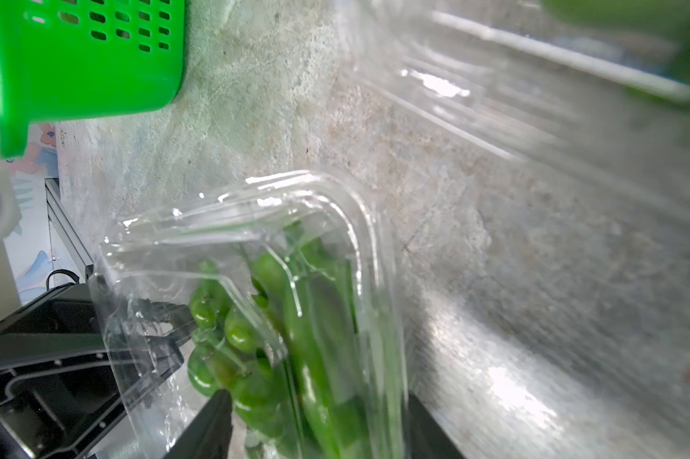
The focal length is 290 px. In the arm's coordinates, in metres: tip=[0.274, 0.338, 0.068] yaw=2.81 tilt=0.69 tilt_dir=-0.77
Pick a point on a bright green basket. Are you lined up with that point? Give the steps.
Bright green basket: at (52, 50)
Going straight down, the gripper lands at: (392, 334)
Offset right in the picture ≈ -0.135 m
Offset up in the picture ≈ 0.121 m
Picture right, in the arm's axes = (cos(yaw), sin(yaw)) = (cos(2.81), sin(2.81)) = (-0.946, 0.326)
Picture up, in the arm's axes = (-sin(yaw), cos(yaw)) = (-0.326, -0.946)
Move = offset right * picture right + offset up * picture up = -0.135 * (-0.946, 0.326) + 0.121 * (-0.326, -0.946) = (0.088, -0.158) m
New position = tip + move = (0.274, 0.338) + (0.088, -0.158) = (0.362, 0.180) m
Length of the move = sqrt(0.088^2 + (-0.158)^2) = 0.181 m
Lined up (within 0.02 m)? 0.181 >= 0.02, so no
